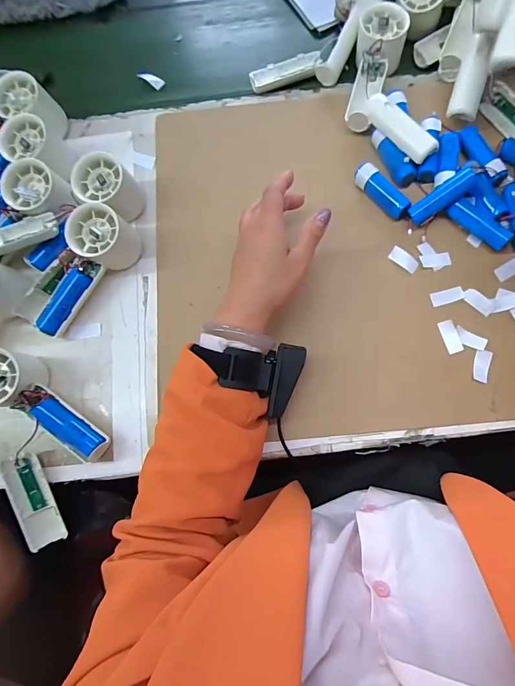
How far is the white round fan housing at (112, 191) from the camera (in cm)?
40.6
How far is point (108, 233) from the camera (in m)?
0.370
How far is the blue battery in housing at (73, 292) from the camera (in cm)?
39.3
